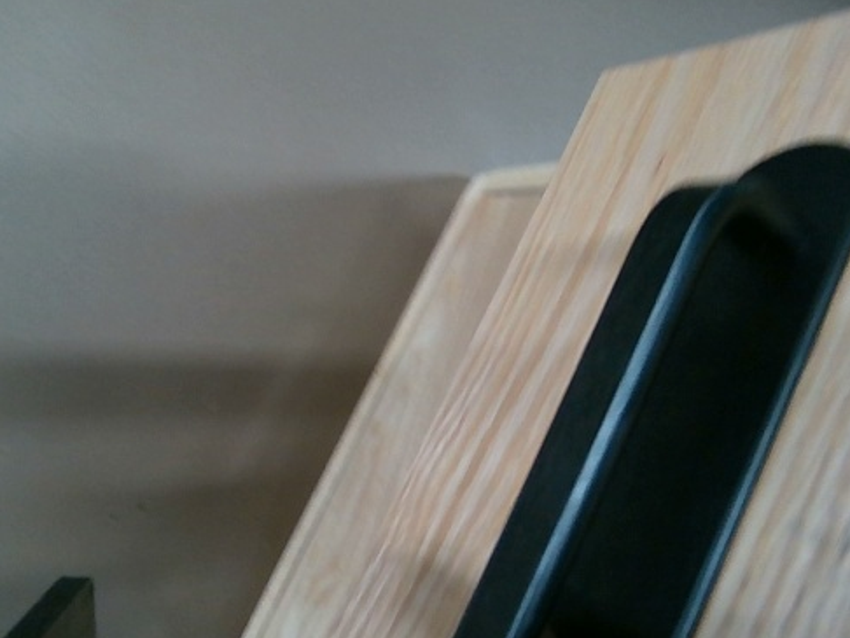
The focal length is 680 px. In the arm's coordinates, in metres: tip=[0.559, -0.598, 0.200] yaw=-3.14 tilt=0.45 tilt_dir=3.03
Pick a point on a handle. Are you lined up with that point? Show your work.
Handle: at (660, 434)
Where the gripper would land: (138, 372)
Error right in the picture ≈ 0.067 m
Error up in the picture ≈ 0.036 m (as if seen from straight overhead; perspective puts the point's pixel below the landing spot)
Picture right, in the arm's axes = (cos(yaw), sin(yaw)) = (cos(-3.14), sin(-3.14)) = (-1.000, -0.002)
Picture up, in the arm's axes = (-sin(yaw), cos(yaw)) = (0.002, -1.000)
Move = error right × picture right + error up × picture up = 0.067 × (-1.000, -0.002) + 0.036 × (0.002, -1.000) = (-0.067, -0.036) m
Goal = tip + move = (0.559, -0.598) + (-0.067, -0.036) = (0.492, -0.634) m
Distance to move = √((-0.067)² + (-0.036)²) = 0.076 m
Lined up (within 0.02 m)? 0.076 ≥ 0.02, so no
